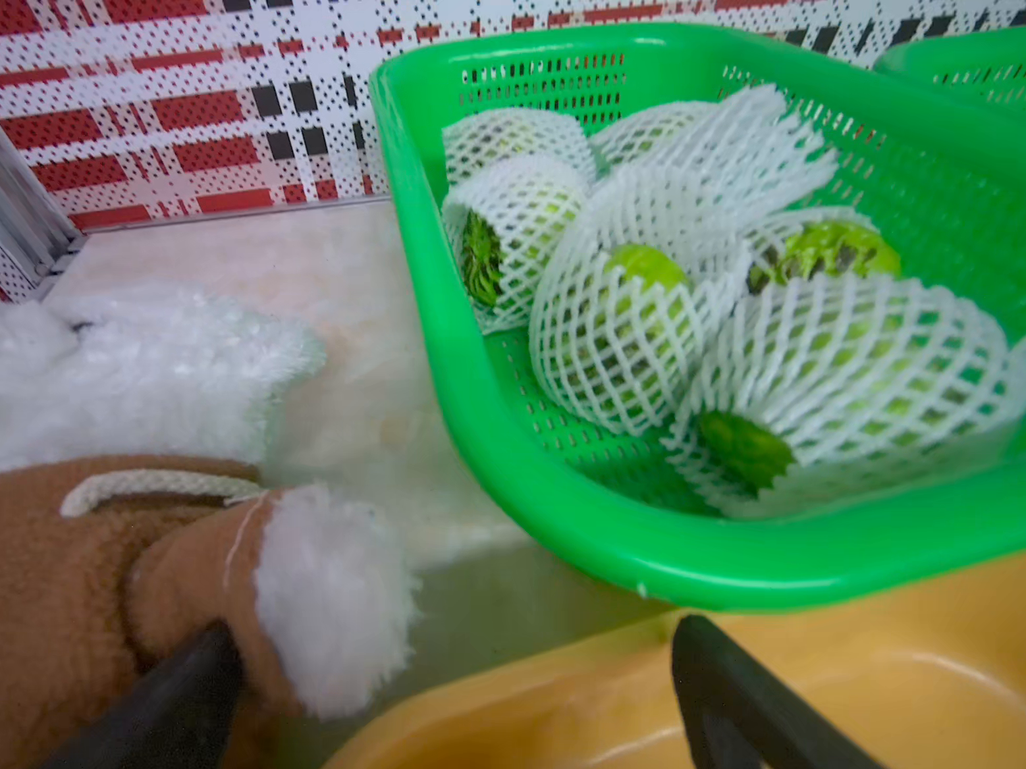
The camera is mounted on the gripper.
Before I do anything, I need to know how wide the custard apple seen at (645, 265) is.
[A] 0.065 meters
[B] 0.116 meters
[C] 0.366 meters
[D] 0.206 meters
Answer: A
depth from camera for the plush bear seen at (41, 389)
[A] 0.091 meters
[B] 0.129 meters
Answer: B
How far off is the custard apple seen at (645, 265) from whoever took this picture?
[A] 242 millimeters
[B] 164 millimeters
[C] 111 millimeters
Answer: B
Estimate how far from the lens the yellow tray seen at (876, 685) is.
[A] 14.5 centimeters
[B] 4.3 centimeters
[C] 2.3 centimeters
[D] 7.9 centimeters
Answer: A
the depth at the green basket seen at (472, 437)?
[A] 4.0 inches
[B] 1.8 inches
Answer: A
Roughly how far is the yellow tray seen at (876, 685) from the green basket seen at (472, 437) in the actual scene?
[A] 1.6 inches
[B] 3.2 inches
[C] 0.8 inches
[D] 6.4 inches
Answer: D
